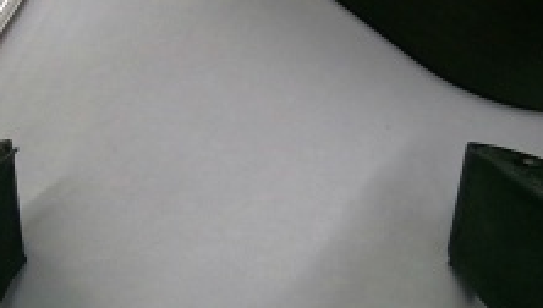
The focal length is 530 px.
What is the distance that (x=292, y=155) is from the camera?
11.1cm

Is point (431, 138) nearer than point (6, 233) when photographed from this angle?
No

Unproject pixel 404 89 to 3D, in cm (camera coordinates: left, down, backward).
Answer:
(-2.9, -1.4, -12.2)

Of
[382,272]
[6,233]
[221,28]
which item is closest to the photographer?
[6,233]

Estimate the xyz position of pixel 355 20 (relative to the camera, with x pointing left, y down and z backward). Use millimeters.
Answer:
(-19, -32, -129)

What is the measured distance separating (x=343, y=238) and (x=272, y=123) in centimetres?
2.8

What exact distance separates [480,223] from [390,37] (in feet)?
0.17

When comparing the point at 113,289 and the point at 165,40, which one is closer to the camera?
the point at 113,289

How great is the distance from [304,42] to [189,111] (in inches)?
1.27

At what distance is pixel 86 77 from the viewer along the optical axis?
0.11 meters

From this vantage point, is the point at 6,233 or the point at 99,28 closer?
the point at 6,233

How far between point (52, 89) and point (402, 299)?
0.270ft

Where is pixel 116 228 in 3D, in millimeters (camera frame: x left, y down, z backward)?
(30, 14, -99)

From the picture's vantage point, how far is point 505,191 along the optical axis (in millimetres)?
83

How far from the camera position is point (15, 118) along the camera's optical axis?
0.11 meters

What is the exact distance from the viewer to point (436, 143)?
11.7 cm

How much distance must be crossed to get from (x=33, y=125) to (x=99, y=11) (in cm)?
3.4

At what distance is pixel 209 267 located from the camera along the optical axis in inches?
3.87

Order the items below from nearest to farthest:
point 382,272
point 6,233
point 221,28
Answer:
point 6,233 → point 382,272 → point 221,28

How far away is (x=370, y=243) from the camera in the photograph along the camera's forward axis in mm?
105

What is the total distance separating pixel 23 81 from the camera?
110 millimetres

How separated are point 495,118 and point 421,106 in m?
0.01

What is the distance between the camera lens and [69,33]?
0.387 feet
